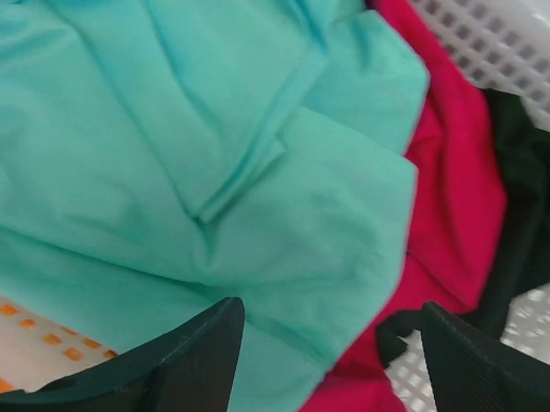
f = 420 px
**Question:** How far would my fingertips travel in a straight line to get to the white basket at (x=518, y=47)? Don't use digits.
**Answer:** Seventeen centimetres

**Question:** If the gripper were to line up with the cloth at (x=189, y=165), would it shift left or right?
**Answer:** Left

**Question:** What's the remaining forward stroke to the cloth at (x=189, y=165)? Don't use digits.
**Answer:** Seven centimetres

